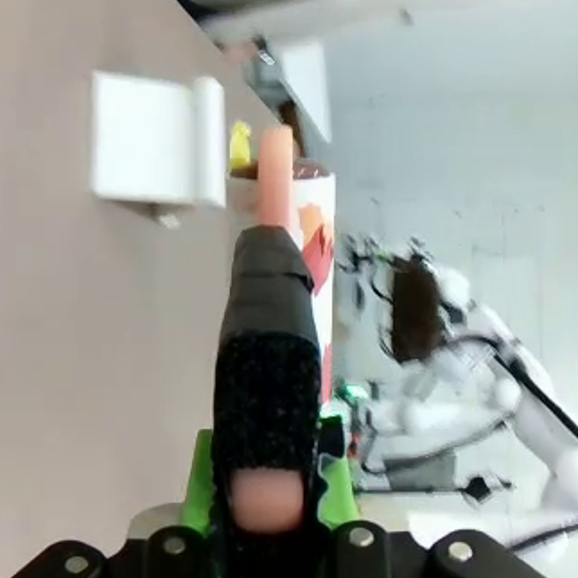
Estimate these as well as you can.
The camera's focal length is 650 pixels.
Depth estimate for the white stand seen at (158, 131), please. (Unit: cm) Looks like 54.0 cm.
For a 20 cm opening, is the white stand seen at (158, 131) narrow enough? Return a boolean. True
